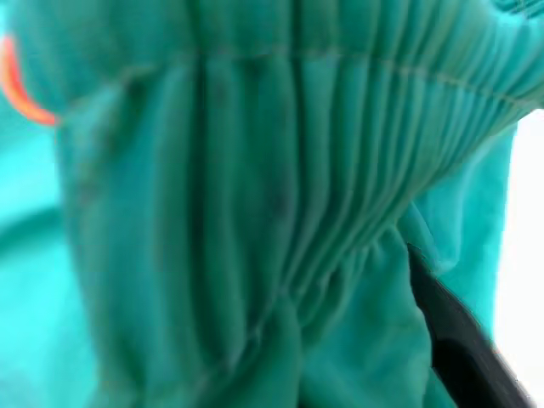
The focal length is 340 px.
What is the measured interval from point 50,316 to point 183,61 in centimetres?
7.3

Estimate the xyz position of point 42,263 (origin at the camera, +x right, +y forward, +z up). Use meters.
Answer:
(-0.069, 0.101, -0.018)

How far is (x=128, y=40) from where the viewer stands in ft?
0.236

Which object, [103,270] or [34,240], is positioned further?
[34,240]

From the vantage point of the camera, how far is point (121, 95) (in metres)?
0.076

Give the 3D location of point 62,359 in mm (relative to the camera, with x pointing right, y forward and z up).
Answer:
(-49, 80, -37)

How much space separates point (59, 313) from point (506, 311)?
0.509ft

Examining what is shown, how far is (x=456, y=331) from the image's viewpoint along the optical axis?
70mm

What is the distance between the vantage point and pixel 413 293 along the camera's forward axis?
0.076 m

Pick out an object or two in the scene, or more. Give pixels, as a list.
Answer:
- pleated waistband (254, 186)

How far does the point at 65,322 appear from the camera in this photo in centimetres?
8.5

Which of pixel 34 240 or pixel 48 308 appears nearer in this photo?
pixel 48 308

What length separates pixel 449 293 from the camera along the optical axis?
77 millimetres

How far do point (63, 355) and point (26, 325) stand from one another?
0.56 inches

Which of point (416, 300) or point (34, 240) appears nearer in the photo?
point (416, 300)

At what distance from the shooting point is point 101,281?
0.226 ft

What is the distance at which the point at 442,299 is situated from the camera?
0.075 meters
